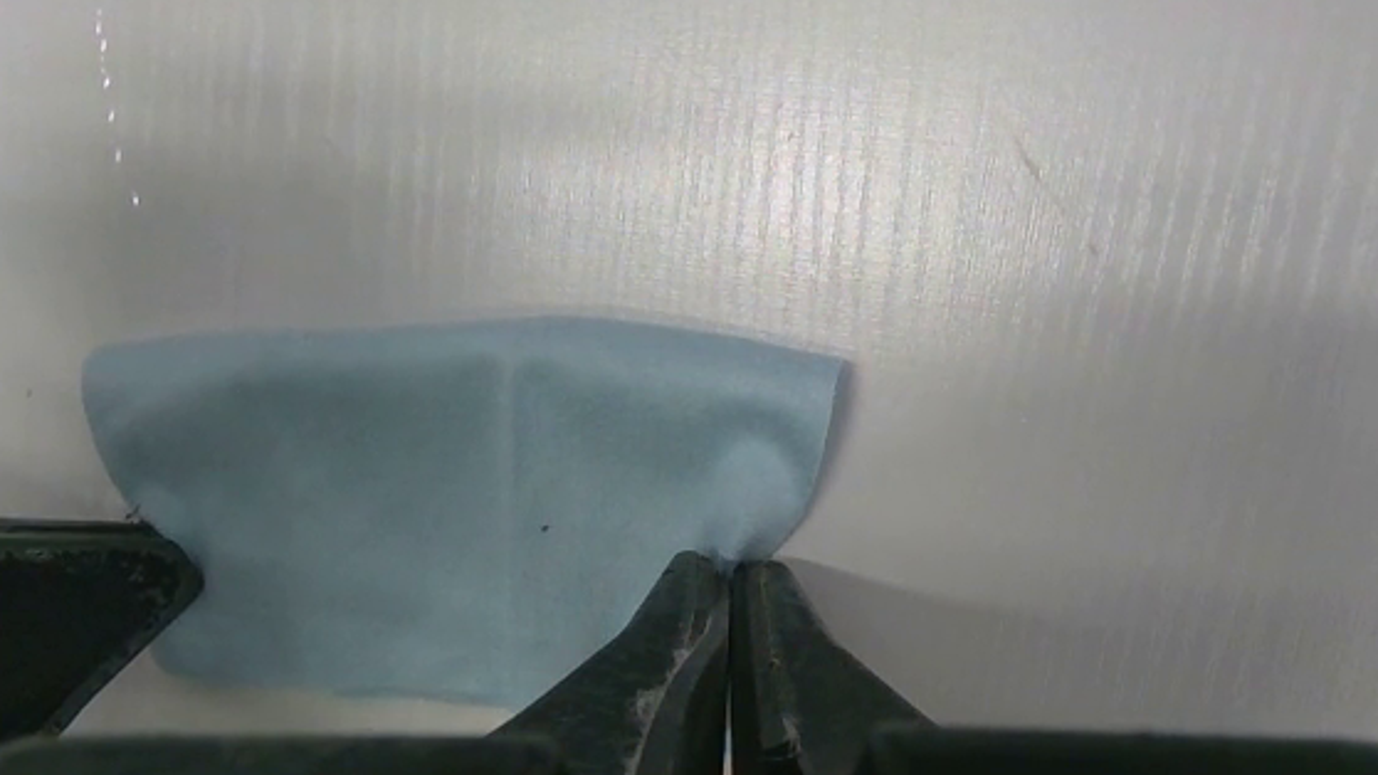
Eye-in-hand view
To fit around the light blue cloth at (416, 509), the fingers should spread 6.5 centimeters.
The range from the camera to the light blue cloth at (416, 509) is 16.6 centimeters.
